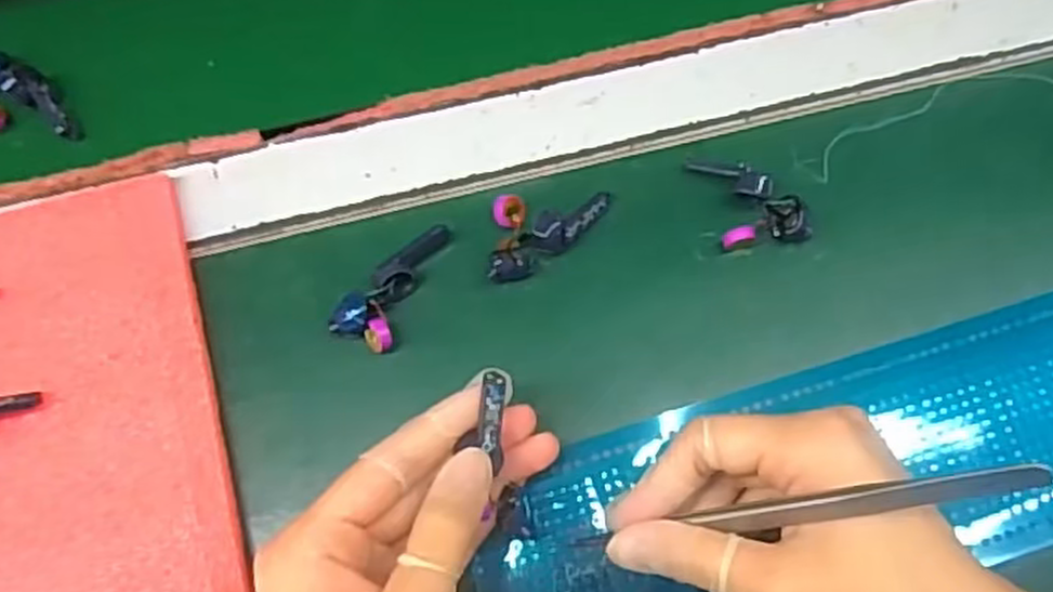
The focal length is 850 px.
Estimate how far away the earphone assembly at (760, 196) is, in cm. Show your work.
Edge pixels: (685, 166), (809, 237)
Physical size ≈ 5.5 cm
Size in the image = √((809 − 685)² + (237 − 166)²) = 143 px
Depth = focal length × physical size ÷ size in the image = 850 × 5.5 ÷ 143 = 32.7 cm
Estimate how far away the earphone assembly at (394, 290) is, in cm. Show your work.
Edge pixels: (443, 224), (372, 352)
Physical size ≈ 5.5 cm
Size in the image = √((443 − 372)² + (352 − 224)²) = 146 px
Depth = focal length × physical size ÷ size in the image = 850 × 5.5 ÷ 146 = 32.0 cm
